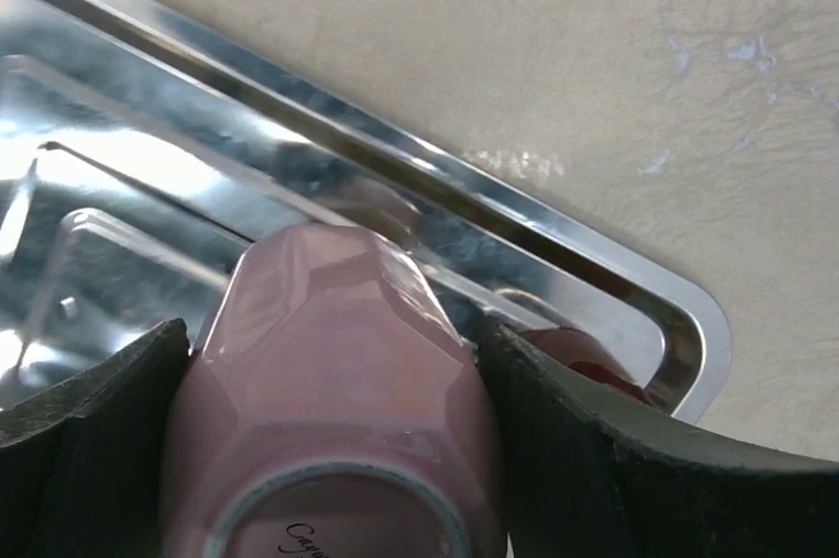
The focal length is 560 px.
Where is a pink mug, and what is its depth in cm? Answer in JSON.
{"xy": [333, 452], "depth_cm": 9.3}
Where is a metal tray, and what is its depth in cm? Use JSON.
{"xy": [86, 147], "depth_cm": 21.6}
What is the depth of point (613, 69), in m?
0.200
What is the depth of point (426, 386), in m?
0.109
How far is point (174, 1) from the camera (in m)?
0.200
